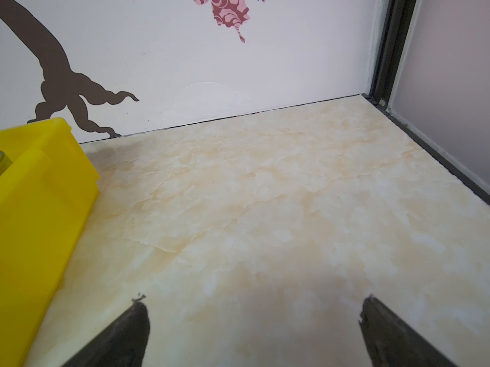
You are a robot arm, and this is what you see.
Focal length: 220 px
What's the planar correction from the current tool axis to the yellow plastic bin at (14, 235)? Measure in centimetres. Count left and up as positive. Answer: [+18.6, -2.3]
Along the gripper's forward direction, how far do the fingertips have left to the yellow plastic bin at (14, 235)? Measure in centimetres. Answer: 7.8
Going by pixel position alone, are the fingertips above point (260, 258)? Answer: no
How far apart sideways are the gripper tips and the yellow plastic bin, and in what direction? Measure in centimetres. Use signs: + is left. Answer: +18.6
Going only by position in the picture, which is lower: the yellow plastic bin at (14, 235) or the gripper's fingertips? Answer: the gripper's fingertips
